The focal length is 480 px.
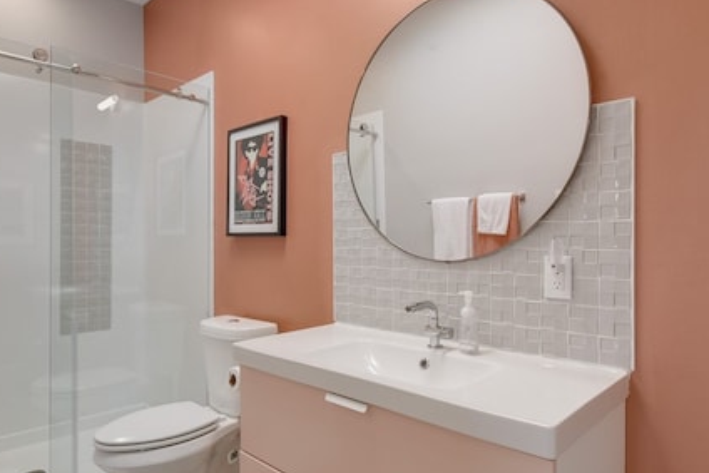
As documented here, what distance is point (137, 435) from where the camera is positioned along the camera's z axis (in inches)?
66.4

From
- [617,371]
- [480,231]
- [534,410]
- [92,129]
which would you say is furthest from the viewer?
[92,129]

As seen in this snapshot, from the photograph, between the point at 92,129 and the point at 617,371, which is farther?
the point at 92,129

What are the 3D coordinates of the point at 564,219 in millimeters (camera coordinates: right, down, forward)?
(549, -45, 1305)

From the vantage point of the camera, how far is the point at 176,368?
8.23 feet

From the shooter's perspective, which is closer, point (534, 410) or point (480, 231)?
point (534, 410)

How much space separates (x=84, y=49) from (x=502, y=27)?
2516 millimetres

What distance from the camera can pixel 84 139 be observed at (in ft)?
7.26

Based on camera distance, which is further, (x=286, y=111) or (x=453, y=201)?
(x=286, y=111)

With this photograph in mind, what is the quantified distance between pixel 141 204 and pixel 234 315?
801 mm

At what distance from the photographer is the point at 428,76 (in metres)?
1.57

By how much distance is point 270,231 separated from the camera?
6.88 ft

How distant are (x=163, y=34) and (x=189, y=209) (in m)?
1.16

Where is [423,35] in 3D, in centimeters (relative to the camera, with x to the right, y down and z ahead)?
(22, -66, 157)

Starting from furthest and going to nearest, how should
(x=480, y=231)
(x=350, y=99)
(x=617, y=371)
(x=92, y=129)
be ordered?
(x=92, y=129) > (x=350, y=99) > (x=480, y=231) > (x=617, y=371)

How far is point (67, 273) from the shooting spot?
2.18 metres

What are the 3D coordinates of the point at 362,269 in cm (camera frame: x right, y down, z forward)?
(2, 12, 177)

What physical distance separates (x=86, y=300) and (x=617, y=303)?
7.29ft

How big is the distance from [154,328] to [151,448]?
3.14ft

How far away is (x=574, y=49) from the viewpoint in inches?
50.6

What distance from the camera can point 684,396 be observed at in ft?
3.75

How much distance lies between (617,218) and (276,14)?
161 cm

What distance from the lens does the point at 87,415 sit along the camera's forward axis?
225cm
